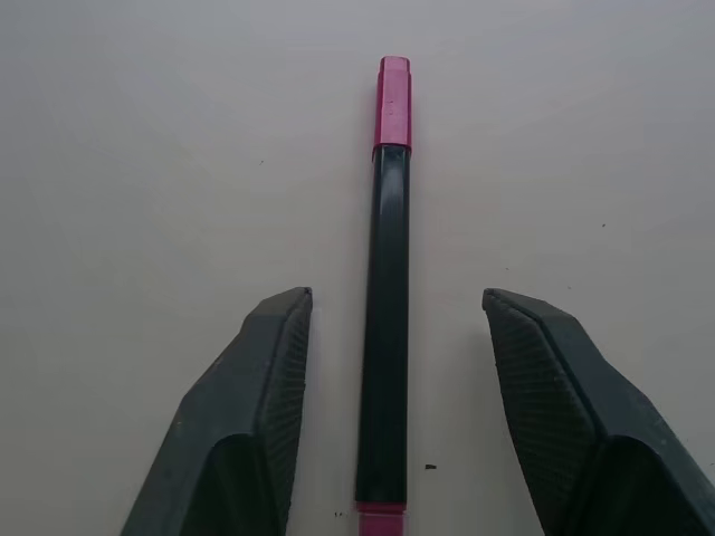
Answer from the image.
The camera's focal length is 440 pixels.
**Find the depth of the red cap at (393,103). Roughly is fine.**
12 centimeters

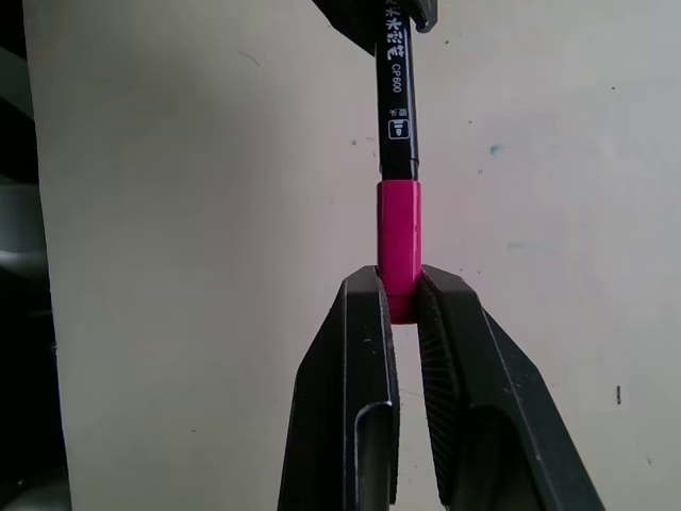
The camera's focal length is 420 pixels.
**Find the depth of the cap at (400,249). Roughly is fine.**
10 centimeters

